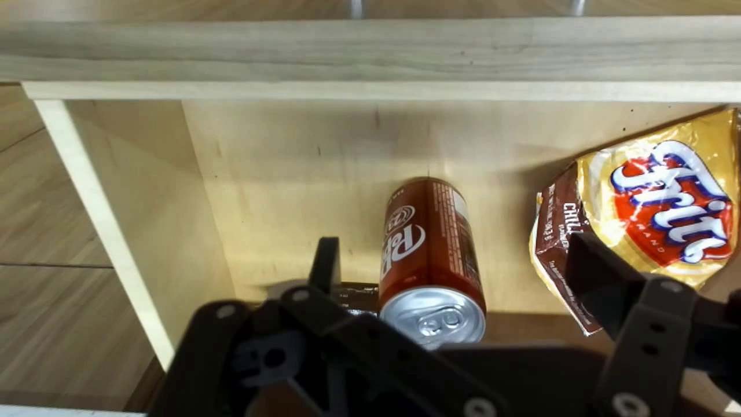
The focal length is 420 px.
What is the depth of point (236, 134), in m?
0.281
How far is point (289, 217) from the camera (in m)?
0.316
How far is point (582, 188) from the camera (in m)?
0.268
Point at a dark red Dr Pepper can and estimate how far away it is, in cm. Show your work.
Location: (428, 249)
Edges: (380, 269), (475, 255)
Span in pixels = √((475 - 380)² + (269 - 255)²) = 96 px
Real span ≈ 5.3 cm
Depth = focal length · real span / span in pixels = 420 · 5.3 / 96 = 23.2 cm
